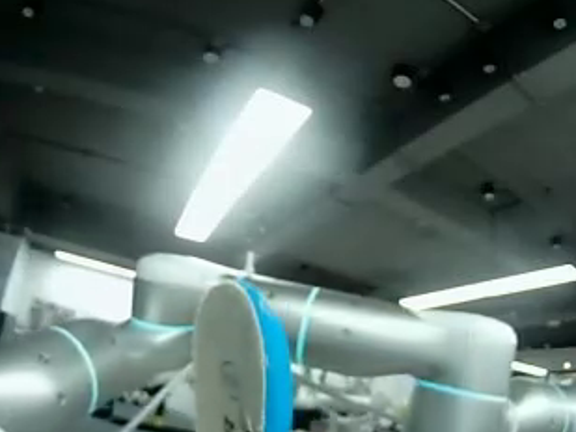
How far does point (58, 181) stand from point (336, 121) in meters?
3.14

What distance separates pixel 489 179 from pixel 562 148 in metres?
0.67

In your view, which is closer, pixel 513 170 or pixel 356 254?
pixel 513 170

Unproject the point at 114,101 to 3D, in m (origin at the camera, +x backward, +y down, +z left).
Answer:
(-2.776, -0.945, 1.306)

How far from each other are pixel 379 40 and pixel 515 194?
169.0cm

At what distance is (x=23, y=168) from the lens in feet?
12.25

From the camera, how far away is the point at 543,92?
1636 mm

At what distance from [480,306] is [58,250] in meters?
5.56

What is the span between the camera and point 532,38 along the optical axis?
5.028 ft

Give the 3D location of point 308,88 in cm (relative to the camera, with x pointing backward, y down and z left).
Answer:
(-246.4, -83.2, -13.6)

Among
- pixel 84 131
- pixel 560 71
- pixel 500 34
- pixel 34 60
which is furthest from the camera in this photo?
pixel 84 131

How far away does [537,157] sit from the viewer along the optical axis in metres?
2.40

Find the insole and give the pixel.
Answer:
(263, 397)

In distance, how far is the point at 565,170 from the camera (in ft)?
7.87

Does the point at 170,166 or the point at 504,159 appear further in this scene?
the point at 170,166

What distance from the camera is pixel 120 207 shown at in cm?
428.5

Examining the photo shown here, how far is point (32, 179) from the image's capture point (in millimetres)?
3926

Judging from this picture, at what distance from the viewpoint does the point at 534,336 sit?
199.78 inches
